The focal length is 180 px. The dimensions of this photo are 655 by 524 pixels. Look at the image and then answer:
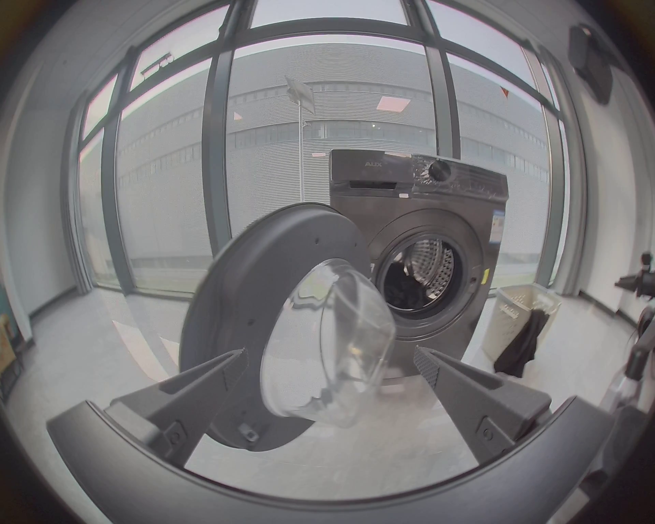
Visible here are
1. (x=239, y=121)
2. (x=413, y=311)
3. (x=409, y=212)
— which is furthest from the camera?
(x=239, y=121)

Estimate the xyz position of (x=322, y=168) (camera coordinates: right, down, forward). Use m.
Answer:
(-0.025, -0.580, 1.024)

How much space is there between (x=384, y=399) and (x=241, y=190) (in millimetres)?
1402

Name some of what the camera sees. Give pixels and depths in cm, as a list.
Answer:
- open door (273, 321): 18.7 cm

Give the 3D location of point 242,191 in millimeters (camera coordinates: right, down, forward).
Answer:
(-571, -472, 1086)

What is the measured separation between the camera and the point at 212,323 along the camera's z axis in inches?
5.40

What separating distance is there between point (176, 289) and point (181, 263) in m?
0.333

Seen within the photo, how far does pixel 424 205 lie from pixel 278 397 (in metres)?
0.523

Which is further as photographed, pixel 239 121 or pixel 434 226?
pixel 239 121

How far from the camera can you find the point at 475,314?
0.537 m

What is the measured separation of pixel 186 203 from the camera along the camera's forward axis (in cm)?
105.6

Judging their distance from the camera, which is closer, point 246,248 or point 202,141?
point 246,248

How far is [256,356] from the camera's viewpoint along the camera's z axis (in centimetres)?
17.1

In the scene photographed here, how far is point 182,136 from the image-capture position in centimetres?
86.6

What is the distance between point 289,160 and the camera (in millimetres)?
1015

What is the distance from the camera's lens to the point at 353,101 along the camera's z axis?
87.0 cm

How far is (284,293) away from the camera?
195 millimetres

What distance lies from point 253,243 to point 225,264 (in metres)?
0.033
